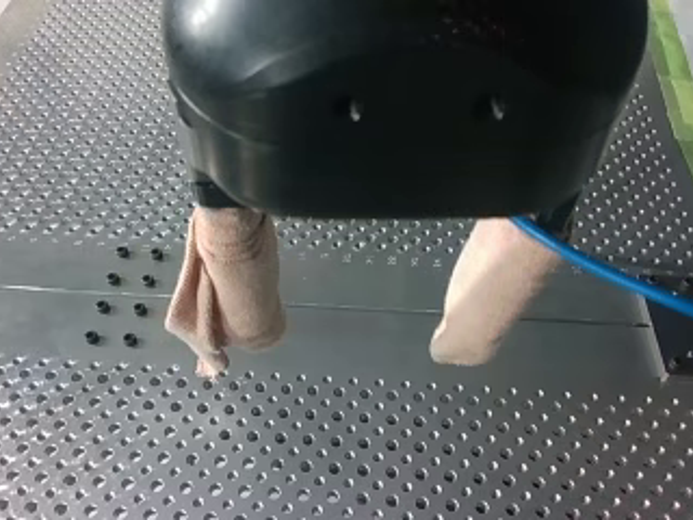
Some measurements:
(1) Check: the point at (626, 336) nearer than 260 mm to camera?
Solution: No.
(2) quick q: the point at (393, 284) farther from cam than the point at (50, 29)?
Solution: No.
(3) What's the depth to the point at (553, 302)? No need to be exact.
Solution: 555 mm.
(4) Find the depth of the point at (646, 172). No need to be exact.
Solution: 662 mm.
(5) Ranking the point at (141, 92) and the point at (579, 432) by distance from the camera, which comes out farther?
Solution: The point at (141, 92).
